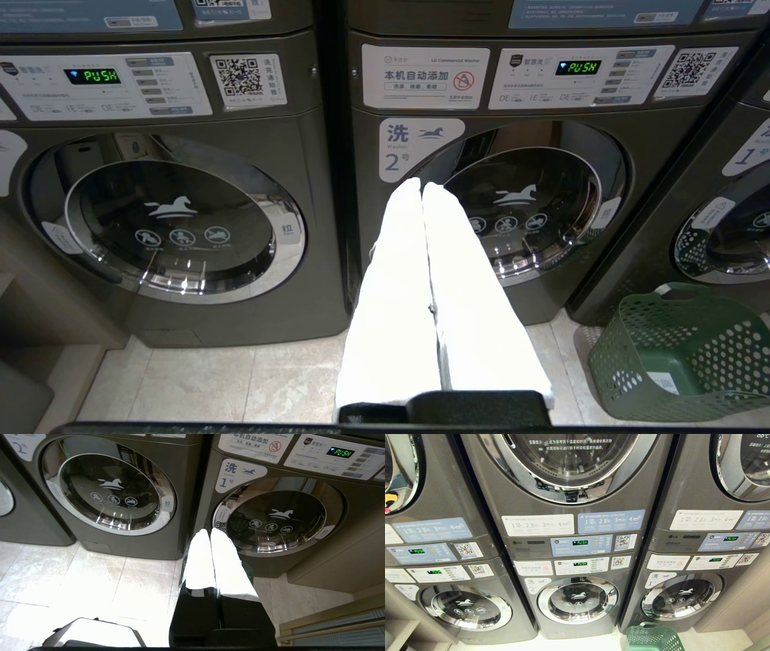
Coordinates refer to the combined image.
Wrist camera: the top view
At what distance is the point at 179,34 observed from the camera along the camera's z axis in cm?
54.4

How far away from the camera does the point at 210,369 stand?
1259mm

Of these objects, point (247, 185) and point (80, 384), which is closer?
point (247, 185)

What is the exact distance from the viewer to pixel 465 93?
0.65 metres

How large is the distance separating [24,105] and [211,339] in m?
0.84

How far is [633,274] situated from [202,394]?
1326mm

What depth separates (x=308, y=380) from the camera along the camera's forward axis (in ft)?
4.04

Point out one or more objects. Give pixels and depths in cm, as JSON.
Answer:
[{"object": "floor", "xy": [198, 385], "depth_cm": 123.0}]

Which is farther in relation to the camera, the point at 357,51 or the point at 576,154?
the point at 576,154

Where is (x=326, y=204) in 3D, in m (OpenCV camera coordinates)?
(-0.130, -0.039, 0.876)

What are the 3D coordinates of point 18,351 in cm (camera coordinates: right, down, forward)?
(-121.3, 43.0, 130.8)

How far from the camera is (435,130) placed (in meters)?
0.70

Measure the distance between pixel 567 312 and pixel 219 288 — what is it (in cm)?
114.2

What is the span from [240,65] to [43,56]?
262 millimetres

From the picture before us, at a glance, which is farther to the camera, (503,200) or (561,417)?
(561,417)

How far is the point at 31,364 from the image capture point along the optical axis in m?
1.28

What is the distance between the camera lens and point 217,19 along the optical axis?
1.769 feet

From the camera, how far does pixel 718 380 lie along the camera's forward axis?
114.9 centimetres
